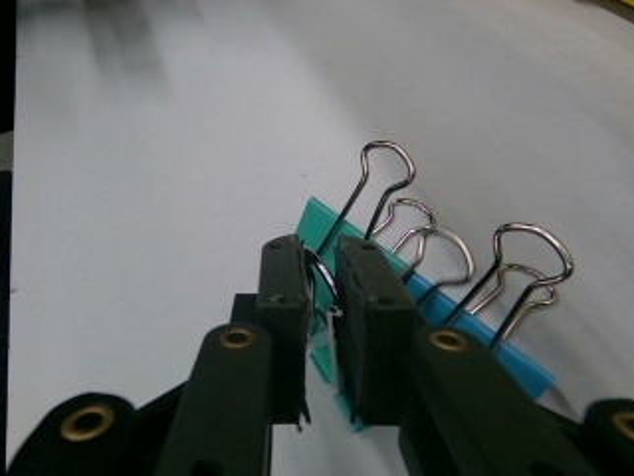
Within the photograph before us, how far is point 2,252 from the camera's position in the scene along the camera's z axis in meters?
0.268

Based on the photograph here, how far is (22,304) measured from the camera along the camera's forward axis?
16.2 centimetres

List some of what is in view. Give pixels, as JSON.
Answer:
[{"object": "teal binder clips", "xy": [331, 238]}]

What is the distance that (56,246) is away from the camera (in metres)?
0.177

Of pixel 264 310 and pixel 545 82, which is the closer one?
pixel 264 310

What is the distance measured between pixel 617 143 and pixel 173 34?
9.39 inches

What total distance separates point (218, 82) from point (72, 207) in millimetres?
99

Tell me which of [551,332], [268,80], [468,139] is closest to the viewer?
[551,332]

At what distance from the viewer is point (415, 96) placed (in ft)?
0.647

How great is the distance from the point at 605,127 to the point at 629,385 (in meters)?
0.098

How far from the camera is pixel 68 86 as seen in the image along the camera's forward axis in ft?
0.808

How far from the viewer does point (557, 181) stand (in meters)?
0.162

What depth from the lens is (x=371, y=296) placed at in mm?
76

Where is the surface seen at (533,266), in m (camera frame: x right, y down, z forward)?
(0.069, 0.009, 0.145)

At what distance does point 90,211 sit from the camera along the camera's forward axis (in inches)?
7.33

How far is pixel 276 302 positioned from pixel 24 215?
174mm

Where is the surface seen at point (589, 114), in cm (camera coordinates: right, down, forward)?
(10.5, -4.8, 17.7)

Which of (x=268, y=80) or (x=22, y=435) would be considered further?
(x=268, y=80)
